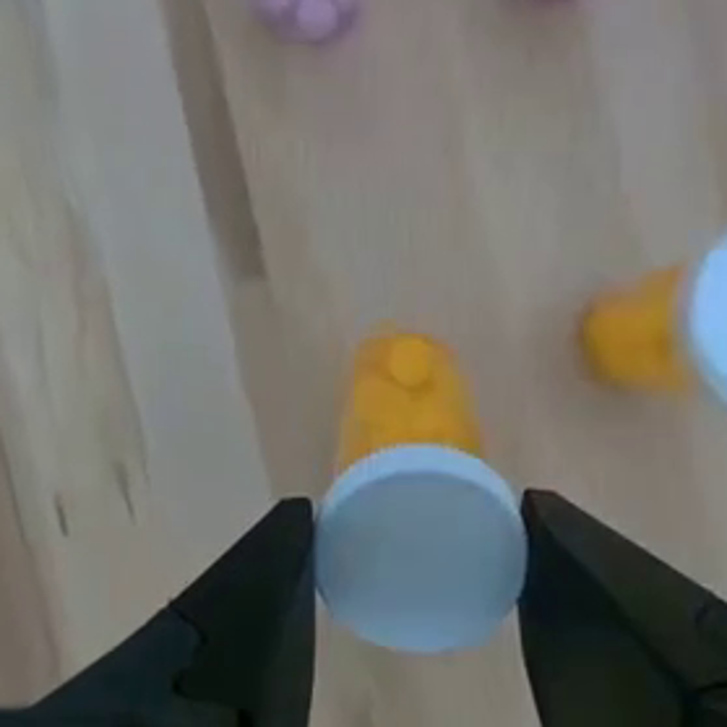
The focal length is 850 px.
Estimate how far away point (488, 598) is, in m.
0.099
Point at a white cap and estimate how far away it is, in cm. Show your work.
Pixel: (420, 551)
Edges: (420, 446), (420, 652)
Span in pixels = 652 - 446 = 206 px
Real span: about 2.5 cm
Distance from the camera = focal length * real span / span in pixels = 850 * 2.5 / 206 = 10.3 cm
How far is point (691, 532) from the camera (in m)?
0.172
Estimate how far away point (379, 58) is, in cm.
17.0
